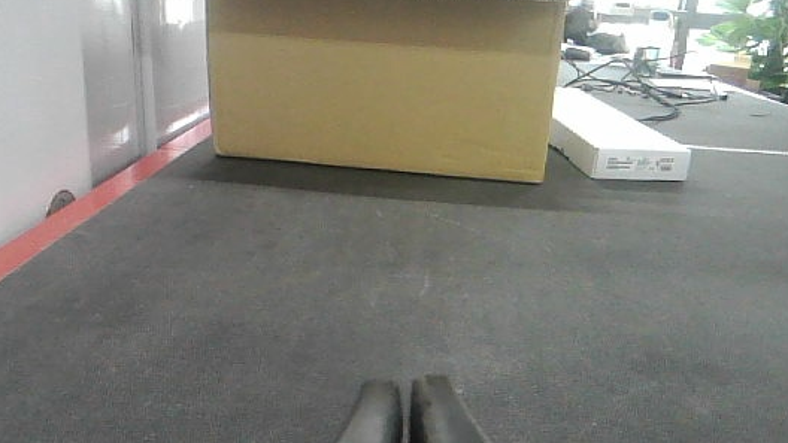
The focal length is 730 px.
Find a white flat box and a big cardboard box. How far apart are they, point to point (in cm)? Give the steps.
White flat box: pixel (618, 143), depth ≈ 103.7 cm
Big cardboard box: pixel (379, 67), depth ≈ 93.9 cm
Gap across the image ≈ 34.3 cm
Depth gap = 103.7 - 93.9 = 9.8 cm
Distance = √(gap across the image² + depth gap²) = √(34.3² + 9.8²) = 35.7 cm
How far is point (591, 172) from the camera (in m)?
1.03
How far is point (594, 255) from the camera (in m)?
0.73
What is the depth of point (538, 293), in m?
0.64
